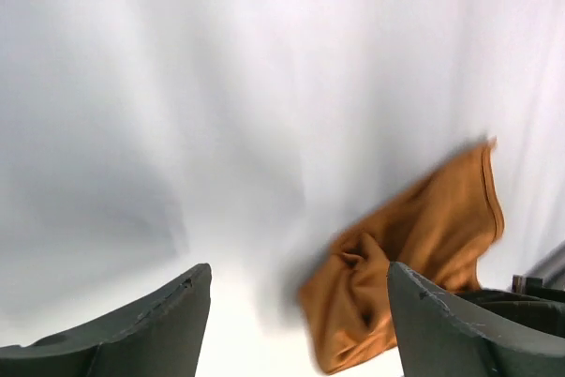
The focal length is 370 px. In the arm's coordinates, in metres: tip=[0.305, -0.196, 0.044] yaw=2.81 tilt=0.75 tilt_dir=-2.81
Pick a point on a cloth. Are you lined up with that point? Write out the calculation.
Cloth: at (436, 229)
Spot straight below the gripper: (254, 236)
Gap right in the image ~ 0.117 m
Gap up in the image ~ -0.023 m
Image right, in the arm's axes = (cos(yaw), sin(yaw)) = (cos(2.81), sin(2.81)) = (-0.946, 0.326)
Image up, in the arm's axes = (-sin(yaw), cos(yaw)) = (-0.326, -0.946)
Move = gap right * image right + gap up * image up = 0.117 * (-0.946, 0.326) + (-0.023) * (-0.326, -0.946) = (-0.103, 0.060) m
Goal = tip + move = (0.305, -0.196) + (-0.103, 0.060) = (0.202, -0.136) m
Length of the move = sqrt((-0.103)**2 + 0.060**2) = 0.119 m
Lined up (within 0.02 m)? 0.119 >= 0.02, so no
